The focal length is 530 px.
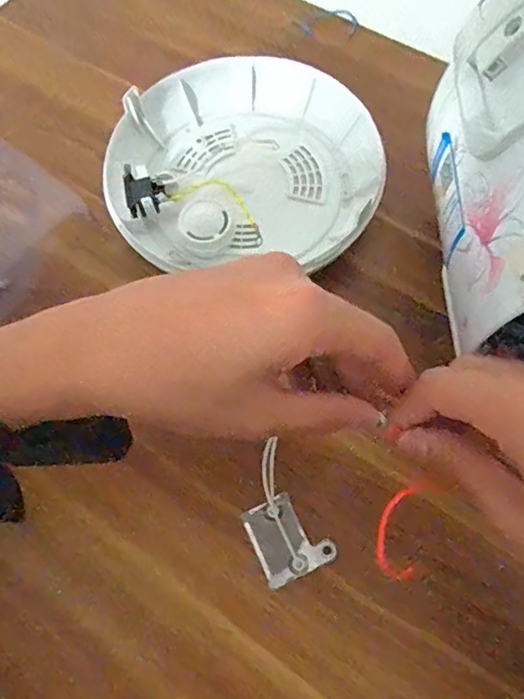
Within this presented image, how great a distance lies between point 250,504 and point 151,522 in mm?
60

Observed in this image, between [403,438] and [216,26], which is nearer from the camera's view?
[403,438]

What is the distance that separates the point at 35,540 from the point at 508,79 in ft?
1.09

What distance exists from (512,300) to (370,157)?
23.0 centimetres

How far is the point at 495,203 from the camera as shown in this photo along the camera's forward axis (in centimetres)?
24.2

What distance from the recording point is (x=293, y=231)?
15.78 inches

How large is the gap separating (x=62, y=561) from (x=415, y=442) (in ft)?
0.67

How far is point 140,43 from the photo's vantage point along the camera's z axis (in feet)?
1.86

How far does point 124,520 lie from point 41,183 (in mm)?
298

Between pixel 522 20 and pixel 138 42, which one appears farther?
pixel 138 42

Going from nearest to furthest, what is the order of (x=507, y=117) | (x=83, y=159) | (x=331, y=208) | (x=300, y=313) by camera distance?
1. (x=300, y=313)
2. (x=507, y=117)
3. (x=331, y=208)
4. (x=83, y=159)

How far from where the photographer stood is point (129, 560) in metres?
0.31

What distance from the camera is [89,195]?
1.497 ft

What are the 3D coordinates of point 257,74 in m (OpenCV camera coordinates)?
(-0.004, -0.226, 0.434)

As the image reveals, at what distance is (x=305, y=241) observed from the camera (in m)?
0.40

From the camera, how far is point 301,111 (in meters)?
0.44

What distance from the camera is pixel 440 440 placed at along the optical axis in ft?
0.80

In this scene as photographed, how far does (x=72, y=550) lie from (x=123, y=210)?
231 millimetres

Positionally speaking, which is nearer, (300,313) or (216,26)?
(300,313)

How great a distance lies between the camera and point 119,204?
385 mm

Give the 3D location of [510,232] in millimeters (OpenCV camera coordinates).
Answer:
(109, -51, 232)

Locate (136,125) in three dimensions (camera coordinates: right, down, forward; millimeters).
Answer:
(-98, -176, 415)

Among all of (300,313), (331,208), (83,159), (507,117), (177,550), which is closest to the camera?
(300,313)
